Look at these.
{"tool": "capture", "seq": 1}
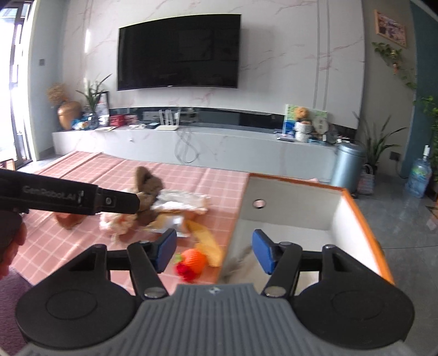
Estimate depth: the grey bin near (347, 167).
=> About 4.3 feet
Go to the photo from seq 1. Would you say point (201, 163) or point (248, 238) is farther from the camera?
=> Point (201, 163)
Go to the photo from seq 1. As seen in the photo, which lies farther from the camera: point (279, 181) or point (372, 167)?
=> Point (372, 167)
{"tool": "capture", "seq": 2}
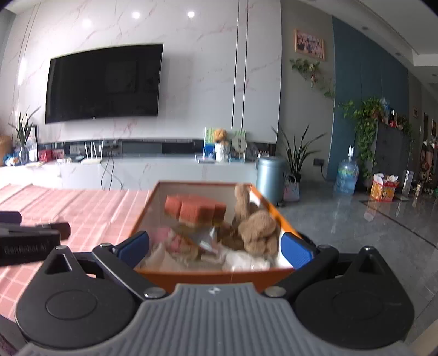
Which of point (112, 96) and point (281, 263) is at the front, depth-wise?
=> Point (281, 263)
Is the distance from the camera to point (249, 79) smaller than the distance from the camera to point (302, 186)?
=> Yes
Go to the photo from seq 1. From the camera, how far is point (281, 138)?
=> About 5.3 feet
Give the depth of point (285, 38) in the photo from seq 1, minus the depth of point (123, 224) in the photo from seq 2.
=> 3.0 feet
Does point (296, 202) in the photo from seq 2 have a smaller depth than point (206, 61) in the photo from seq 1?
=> No
